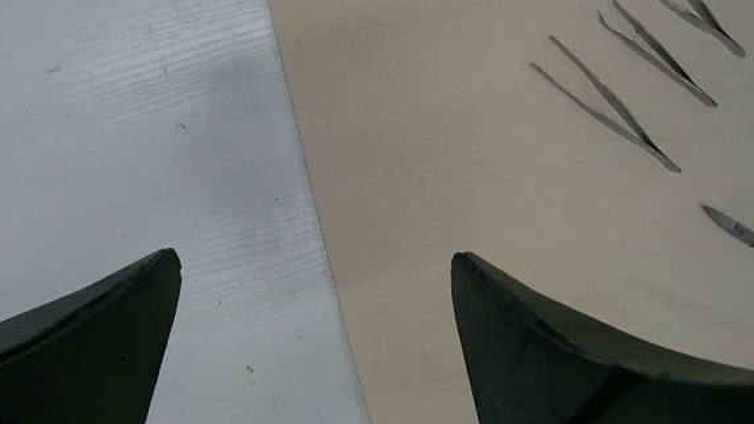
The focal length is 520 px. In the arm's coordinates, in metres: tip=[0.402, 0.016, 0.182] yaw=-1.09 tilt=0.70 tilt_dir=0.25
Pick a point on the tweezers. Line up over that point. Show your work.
Tweezers: pixel (639, 138)
Where the gripper would land: (278, 175)
Error right in the image ≈ 0.245 m
Error up in the image ≈ 0.021 m
Image right, in the arm's axes = (cos(yaw), sin(yaw)) = (cos(-1.09), sin(-1.09)) = (0.462, -0.887)
Image up, in the arm's axes = (-sin(yaw), cos(yaw)) = (0.887, 0.462)
Move = error right × image right + error up × image up = 0.245 × (0.462, -0.887) + 0.021 × (0.887, 0.462) = (0.132, -0.208) m
Goal = tip + move = (0.402, 0.016) + (0.132, -0.208) = (0.534, -0.192) m
Distance to move = √(0.132² + (-0.208)²) = 0.246 m
Lined up to begin with (within 0.02 m)? 0.246 ≥ 0.02, so no
